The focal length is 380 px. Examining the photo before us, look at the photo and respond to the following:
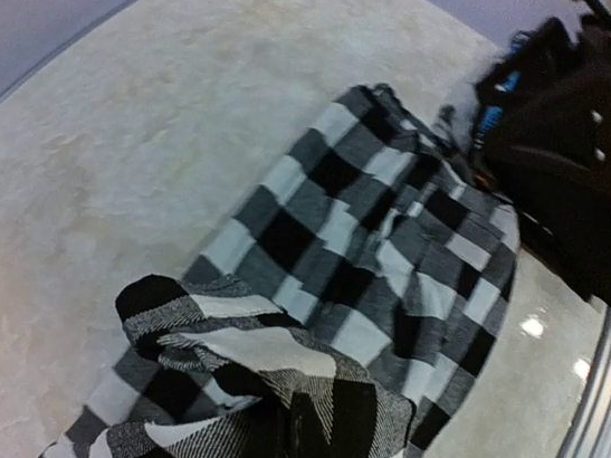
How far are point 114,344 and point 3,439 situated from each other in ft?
0.458

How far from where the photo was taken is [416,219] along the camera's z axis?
12.37 inches

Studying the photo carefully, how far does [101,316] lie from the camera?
0.876 ft

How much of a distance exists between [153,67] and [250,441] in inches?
15.48

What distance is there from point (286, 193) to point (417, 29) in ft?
1.069

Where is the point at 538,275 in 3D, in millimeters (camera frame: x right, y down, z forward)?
(247, 51, 349)

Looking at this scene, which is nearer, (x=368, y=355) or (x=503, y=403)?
(x=368, y=355)

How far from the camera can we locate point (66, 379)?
9.57 inches

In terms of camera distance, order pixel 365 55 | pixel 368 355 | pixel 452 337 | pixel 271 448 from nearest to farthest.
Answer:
pixel 271 448 → pixel 368 355 → pixel 452 337 → pixel 365 55

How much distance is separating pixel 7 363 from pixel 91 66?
1.043 ft

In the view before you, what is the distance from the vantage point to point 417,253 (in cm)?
31.3

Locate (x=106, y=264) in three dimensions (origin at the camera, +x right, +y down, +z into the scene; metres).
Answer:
(-0.163, 0.030, 0.282)

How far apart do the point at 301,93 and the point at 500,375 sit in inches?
13.47

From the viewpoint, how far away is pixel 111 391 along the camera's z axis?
0.226 metres

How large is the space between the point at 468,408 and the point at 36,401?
0.363 meters

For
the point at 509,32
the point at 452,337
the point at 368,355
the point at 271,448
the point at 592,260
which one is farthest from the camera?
the point at 509,32

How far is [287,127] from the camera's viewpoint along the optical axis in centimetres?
35.9

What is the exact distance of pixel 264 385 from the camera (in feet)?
0.294

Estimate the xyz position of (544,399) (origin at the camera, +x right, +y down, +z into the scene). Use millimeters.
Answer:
(238, 170, 302)

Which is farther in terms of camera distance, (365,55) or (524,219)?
(365,55)

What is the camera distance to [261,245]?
11.82 inches

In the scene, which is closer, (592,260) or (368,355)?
(368,355)

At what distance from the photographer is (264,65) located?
38.4cm
